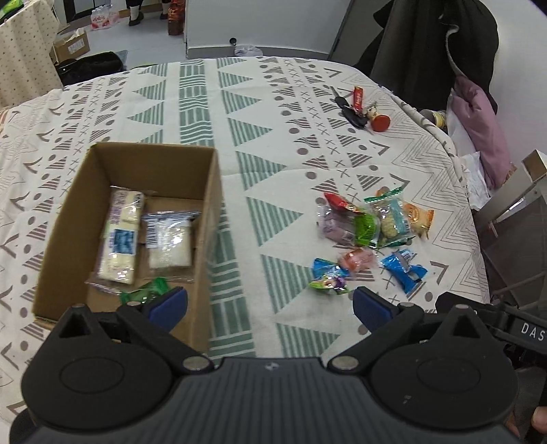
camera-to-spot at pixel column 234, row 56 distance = 1260 mm
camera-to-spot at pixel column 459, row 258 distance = 349 mm
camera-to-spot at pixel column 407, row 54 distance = 504 mm
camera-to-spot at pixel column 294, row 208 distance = 351 mm
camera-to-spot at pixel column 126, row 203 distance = 269 mm
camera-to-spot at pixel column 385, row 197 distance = 353 mm
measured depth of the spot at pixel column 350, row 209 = 326 mm
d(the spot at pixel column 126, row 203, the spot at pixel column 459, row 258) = 511 mm
